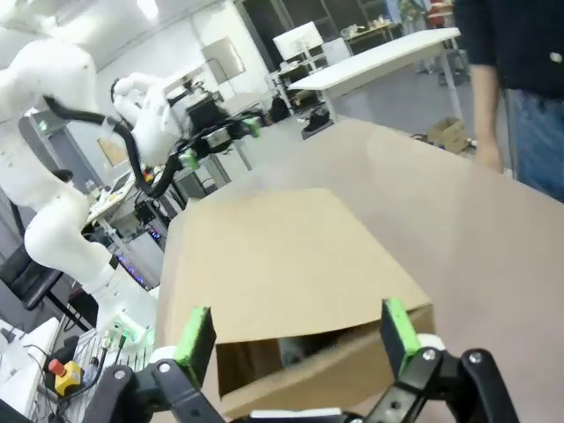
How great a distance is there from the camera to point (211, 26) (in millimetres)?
4873

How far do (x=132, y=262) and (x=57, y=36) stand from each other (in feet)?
8.569

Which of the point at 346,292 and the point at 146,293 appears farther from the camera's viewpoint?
the point at 146,293

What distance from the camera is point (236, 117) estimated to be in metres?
0.472

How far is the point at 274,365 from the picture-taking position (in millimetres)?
332

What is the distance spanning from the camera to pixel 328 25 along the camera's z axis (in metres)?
5.253

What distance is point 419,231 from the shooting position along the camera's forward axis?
0.396 m

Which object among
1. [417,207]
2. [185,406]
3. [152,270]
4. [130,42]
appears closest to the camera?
[185,406]

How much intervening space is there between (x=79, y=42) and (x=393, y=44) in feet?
11.830

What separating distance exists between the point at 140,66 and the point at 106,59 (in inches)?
25.97

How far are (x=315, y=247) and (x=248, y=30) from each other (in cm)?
585.1

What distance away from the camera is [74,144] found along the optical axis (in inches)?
181.54

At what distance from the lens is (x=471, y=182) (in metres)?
0.415

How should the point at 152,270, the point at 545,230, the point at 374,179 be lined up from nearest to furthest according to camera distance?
1. the point at 545,230
2. the point at 374,179
3. the point at 152,270

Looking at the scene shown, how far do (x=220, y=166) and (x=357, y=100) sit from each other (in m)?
2.313

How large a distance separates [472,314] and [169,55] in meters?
5.892

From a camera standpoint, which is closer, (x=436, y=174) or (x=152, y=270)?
(x=436, y=174)

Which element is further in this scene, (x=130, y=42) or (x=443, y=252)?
(x=130, y=42)

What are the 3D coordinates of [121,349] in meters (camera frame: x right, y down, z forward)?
(-0.376, 0.307, 0.633)

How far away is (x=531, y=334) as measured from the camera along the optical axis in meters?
0.210

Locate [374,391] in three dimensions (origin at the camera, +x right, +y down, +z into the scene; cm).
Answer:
(8.4, 15.9, 25.2)

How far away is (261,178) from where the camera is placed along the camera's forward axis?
0.805m

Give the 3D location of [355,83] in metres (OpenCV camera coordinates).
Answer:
(0.379, -0.695, 1.511)
